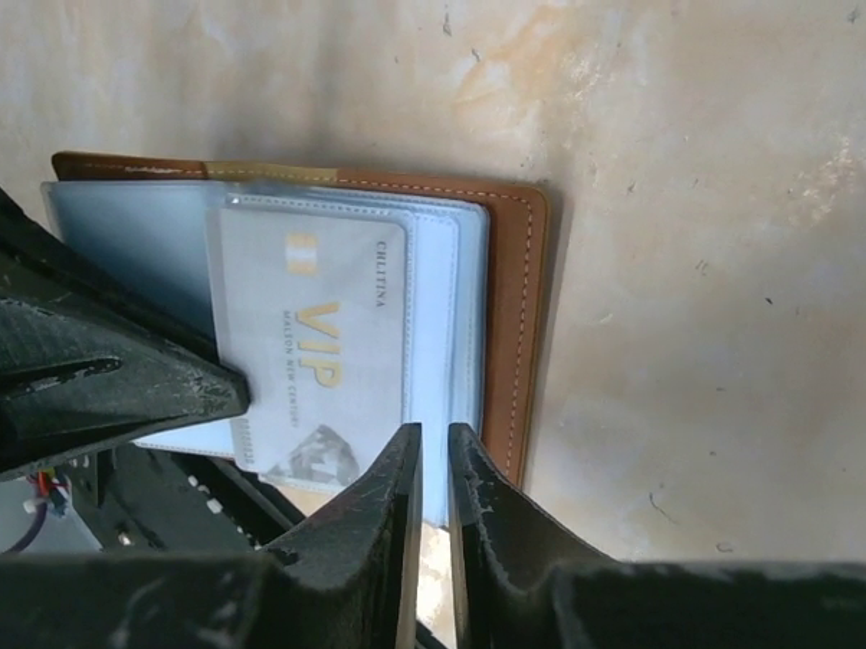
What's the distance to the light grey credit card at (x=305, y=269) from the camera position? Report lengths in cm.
16.6 cm.
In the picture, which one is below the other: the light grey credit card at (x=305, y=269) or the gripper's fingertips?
The gripper's fingertips.
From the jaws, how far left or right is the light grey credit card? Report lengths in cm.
3.5 cm left.
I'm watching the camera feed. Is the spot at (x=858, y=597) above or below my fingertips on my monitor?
Below.
